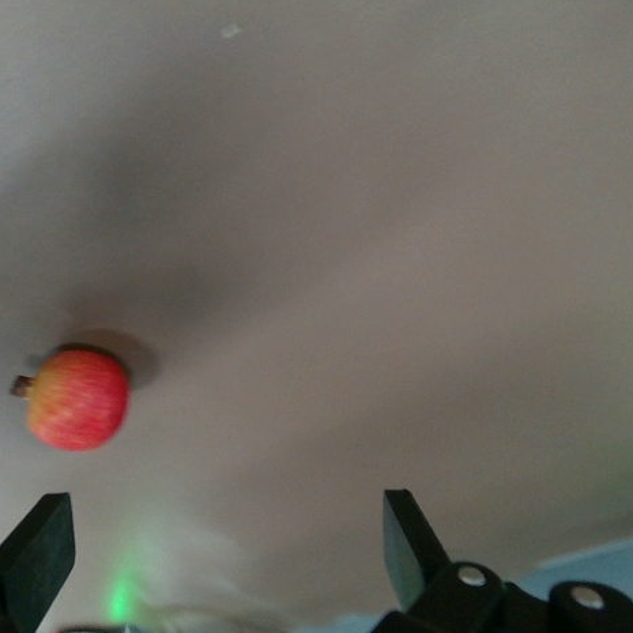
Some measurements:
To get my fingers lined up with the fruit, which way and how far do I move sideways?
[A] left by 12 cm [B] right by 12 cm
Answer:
[A] left by 12 cm
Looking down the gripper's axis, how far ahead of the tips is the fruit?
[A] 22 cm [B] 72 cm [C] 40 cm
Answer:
[A] 22 cm
